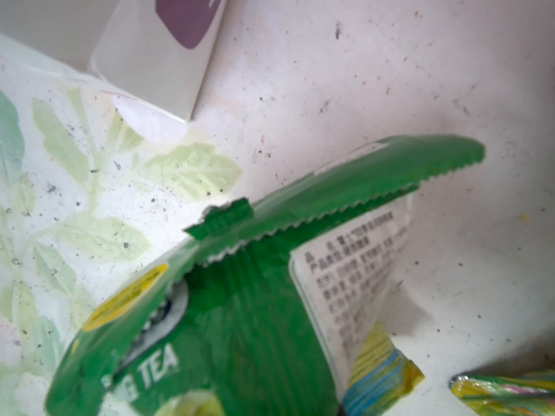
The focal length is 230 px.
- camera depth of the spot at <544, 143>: 10.9 centimeters
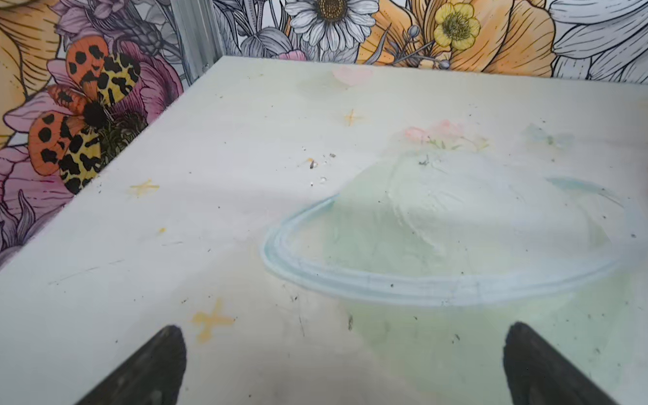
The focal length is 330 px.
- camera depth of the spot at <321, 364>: 18.3 centimeters
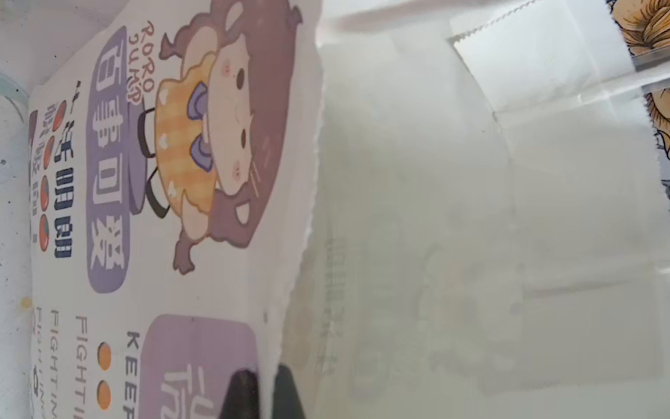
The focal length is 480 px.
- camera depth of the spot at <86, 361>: 19.3 centimeters
